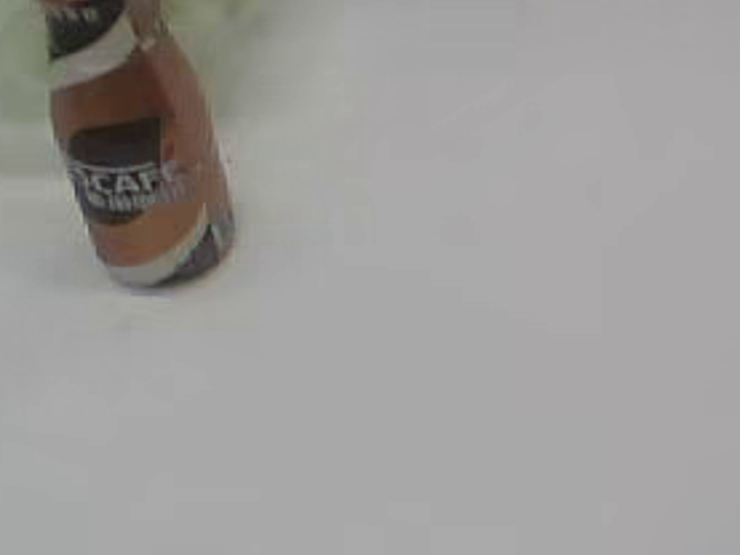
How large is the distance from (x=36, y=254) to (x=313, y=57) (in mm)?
167

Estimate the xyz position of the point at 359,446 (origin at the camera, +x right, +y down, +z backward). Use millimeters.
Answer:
(-4, 62, -474)

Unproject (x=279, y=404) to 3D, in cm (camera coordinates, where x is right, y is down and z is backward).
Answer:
(-3.4, 4.8, -49.2)

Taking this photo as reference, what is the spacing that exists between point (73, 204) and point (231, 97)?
92mm

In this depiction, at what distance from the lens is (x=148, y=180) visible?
1.620ft

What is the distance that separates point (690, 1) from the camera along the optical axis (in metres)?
0.64

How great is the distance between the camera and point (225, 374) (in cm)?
50.3

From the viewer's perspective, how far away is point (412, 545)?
0.44 metres

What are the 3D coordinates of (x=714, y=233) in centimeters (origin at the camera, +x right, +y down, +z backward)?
(14.0, -1.8, -53.1)

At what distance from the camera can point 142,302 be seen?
0.53 meters

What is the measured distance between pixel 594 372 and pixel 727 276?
2.87 inches

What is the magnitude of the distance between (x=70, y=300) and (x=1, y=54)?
0.568 feet

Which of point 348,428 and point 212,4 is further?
point 212,4

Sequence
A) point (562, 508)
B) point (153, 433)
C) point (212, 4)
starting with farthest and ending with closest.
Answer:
point (212, 4), point (153, 433), point (562, 508)

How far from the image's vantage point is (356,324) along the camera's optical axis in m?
0.52

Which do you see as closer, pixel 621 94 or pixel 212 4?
pixel 621 94

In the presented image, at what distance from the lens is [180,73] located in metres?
0.49

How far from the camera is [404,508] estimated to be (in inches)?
17.90

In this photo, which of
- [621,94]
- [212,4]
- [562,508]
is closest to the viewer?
[562,508]

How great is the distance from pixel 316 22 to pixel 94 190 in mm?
196

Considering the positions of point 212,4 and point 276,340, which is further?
point 212,4

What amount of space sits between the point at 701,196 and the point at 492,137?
3.79 inches

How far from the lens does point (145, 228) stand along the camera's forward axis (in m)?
0.51
